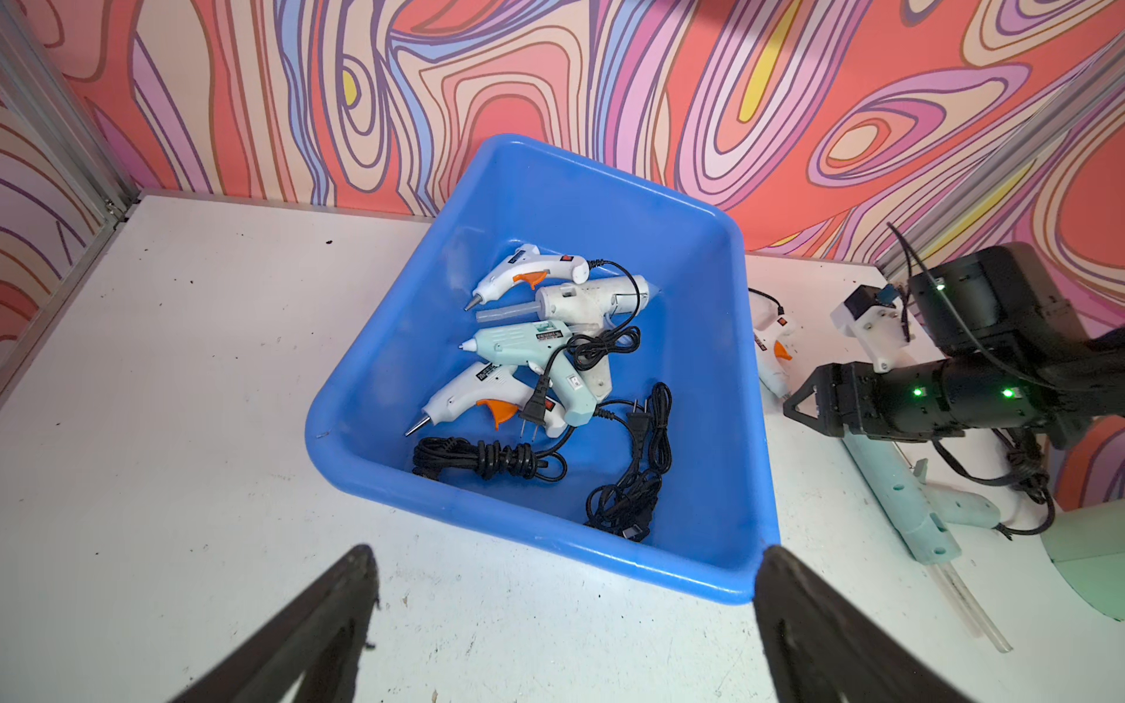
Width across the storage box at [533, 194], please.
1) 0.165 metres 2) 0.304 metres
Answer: 2)
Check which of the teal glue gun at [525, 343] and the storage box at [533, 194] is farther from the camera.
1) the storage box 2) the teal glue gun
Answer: 1)
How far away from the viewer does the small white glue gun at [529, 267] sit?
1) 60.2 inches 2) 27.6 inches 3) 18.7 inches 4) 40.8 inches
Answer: 3)
